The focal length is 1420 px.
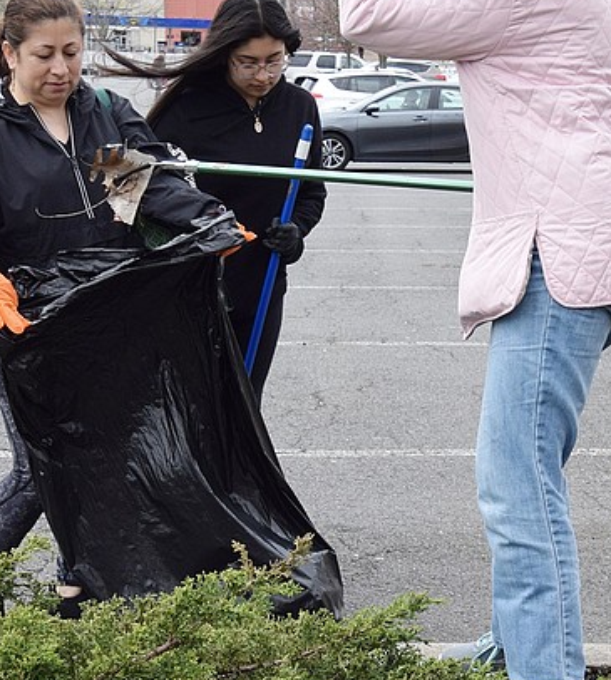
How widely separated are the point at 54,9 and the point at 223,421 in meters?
1.14

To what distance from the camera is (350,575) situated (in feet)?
14.9

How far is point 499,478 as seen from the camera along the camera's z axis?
9.87 ft

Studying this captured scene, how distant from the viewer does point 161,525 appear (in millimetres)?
3459

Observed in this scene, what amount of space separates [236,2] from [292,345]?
4.39 m

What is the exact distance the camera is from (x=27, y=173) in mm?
3605

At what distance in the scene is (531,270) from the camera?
2934 millimetres

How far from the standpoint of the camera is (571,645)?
3033 millimetres

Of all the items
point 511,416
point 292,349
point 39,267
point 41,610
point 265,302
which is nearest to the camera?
point 41,610

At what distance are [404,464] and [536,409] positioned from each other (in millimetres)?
2934

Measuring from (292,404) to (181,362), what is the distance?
136 inches

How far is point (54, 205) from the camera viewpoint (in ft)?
11.9

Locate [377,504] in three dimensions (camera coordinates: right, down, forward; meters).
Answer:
(0.27, 0.62, 5.32)

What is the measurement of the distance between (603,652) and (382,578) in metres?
0.97

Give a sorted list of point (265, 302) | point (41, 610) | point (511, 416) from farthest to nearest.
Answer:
point (265, 302), point (511, 416), point (41, 610)

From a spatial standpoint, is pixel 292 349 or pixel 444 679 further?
pixel 292 349

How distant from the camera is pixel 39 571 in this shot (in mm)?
4467

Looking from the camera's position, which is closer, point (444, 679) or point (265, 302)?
point (444, 679)

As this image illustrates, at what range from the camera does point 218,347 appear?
11.7 ft

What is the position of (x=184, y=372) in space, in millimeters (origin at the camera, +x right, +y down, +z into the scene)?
(-296, 80, 3502)

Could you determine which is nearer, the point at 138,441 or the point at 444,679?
the point at 444,679

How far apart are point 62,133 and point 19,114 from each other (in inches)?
5.2

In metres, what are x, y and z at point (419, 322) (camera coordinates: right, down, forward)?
(0.74, -0.11, 9.25)
